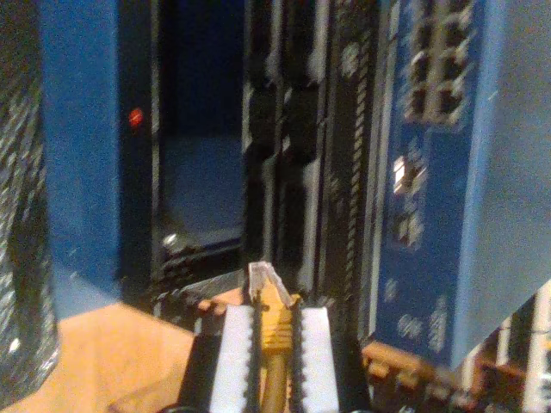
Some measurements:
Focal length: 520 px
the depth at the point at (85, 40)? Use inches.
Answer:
13.5 in.
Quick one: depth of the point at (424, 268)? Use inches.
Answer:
9.8 in.
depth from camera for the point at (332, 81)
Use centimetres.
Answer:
25.5 cm.
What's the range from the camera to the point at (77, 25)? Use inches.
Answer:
13.3 in.
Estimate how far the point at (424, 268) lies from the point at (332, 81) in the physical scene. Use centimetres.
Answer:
10.0 cm.
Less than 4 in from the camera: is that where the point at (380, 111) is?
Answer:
No.
